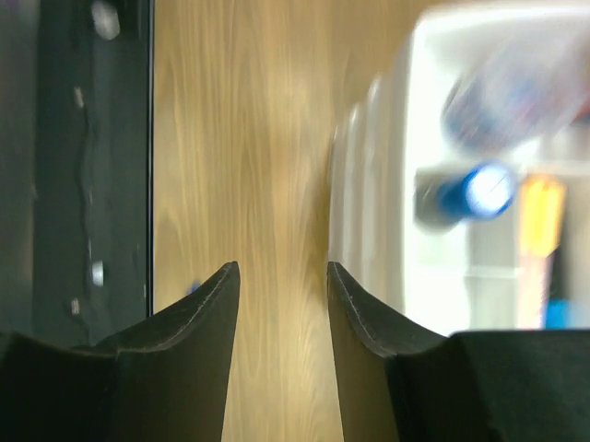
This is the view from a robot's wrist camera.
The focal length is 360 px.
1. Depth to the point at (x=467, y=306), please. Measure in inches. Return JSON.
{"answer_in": 9.6}
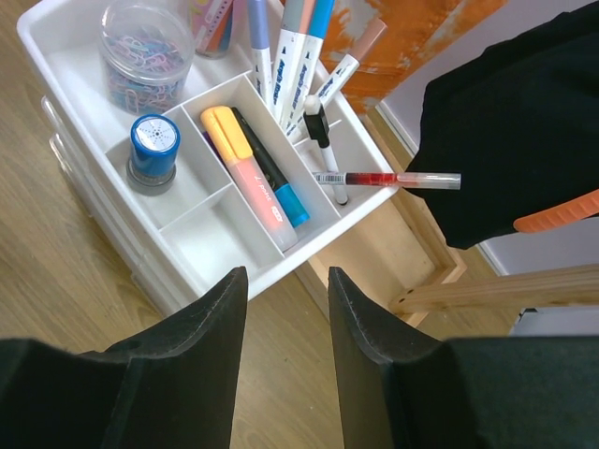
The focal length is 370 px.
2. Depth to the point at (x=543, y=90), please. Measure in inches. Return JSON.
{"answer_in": 9.3}
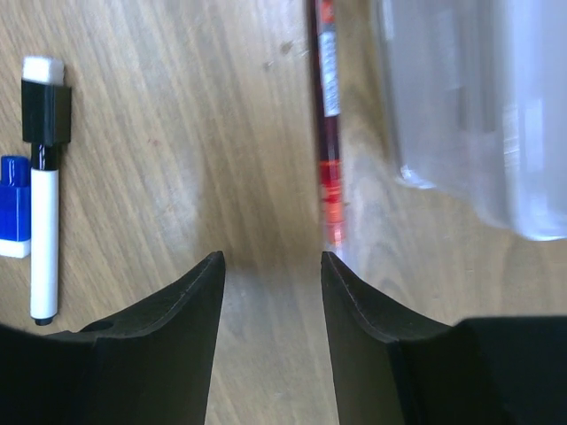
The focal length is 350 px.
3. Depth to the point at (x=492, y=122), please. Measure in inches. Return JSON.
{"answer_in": 3.4}
